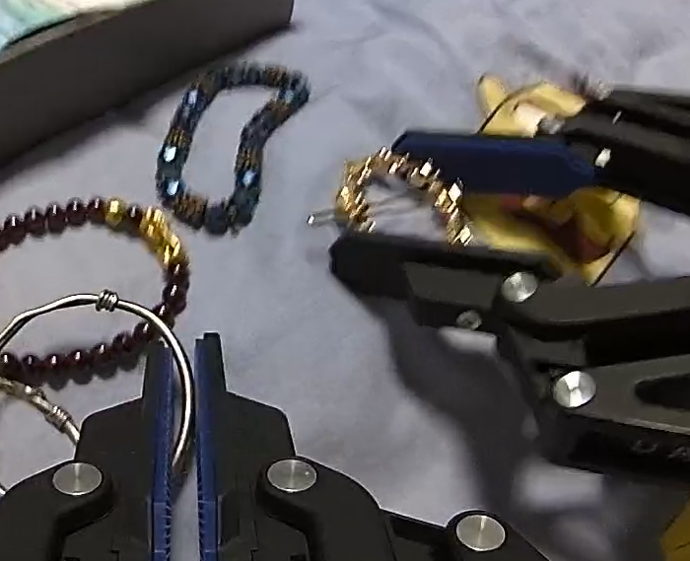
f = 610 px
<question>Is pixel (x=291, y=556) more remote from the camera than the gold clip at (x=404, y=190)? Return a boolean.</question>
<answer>false</answer>
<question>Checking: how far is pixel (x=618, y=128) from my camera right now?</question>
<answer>around 15.9 cm</answer>
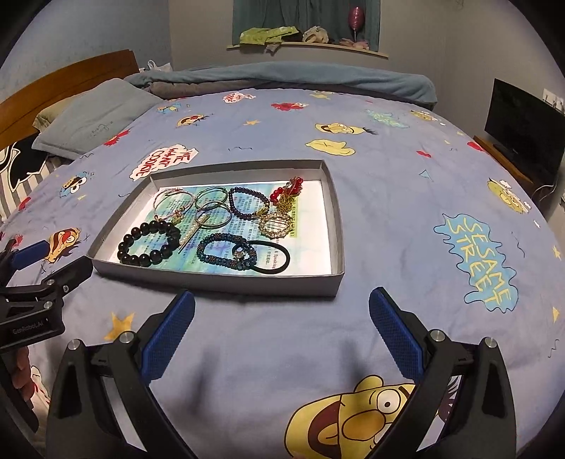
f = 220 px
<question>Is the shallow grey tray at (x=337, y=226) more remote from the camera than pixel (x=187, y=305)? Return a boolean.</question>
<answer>true</answer>
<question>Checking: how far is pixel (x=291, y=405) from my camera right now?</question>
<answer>around 11.9 cm</answer>
